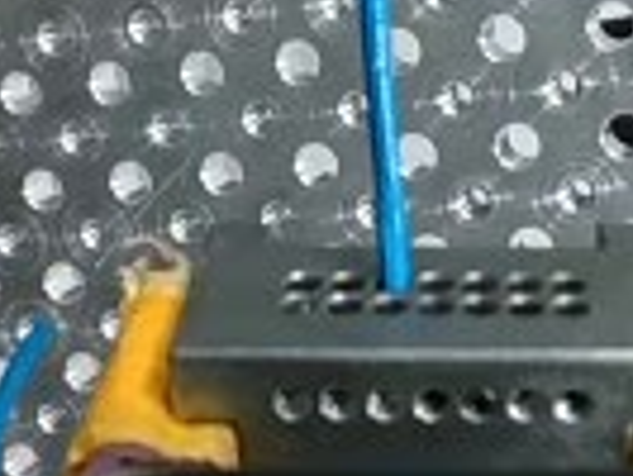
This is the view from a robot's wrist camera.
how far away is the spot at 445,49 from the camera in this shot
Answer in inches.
10.3 inches
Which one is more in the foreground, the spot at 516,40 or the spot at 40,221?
the spot at 516,40
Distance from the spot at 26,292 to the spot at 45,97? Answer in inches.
1.7 inches
